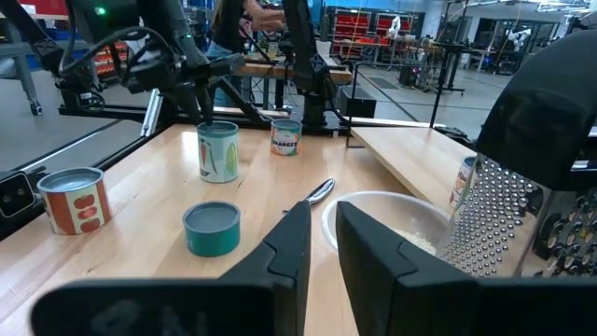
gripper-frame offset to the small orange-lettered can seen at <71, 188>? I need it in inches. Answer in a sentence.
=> The TCP reaches the small orange-lettered can seen at <71, 188> after a tool-frame translation of 10.8 in left, 3.5 in down and 8.7 in forward.
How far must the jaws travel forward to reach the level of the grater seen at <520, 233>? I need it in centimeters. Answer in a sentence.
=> The axial distance from the jaws to the grater seen at <520, 233> is 5.1 cm.
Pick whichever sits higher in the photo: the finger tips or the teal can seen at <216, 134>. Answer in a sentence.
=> The teal can seen at <216, 134> is higher in the photo.
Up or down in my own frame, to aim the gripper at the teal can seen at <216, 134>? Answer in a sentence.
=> To aim directly at the teal can seen at <216, 134>, the end effector must shift, in its own frame, down.
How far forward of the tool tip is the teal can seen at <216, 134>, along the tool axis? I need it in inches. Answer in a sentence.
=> The along-axis distance from the fingertips to the teal can seen at <216, 134> works out to 13.7 in.
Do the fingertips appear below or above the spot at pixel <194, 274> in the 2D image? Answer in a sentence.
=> The fingertips appear above the spot at pixel <194, 274> in the 2D image.
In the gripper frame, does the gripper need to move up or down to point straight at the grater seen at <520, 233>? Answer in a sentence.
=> To aim directly at the grater seen at <520, 233>, the end effector must shift, in its own frame, down.
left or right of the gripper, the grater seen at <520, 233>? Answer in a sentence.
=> Measured against the claw, the grater seen at <520, 233> lies right.
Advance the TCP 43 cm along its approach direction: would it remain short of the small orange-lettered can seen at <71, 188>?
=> Nope
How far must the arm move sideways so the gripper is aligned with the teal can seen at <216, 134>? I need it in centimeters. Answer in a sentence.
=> Measured sideways from the fingers, the position of the teal can seen at <216, 134> is 13.2 cm left.
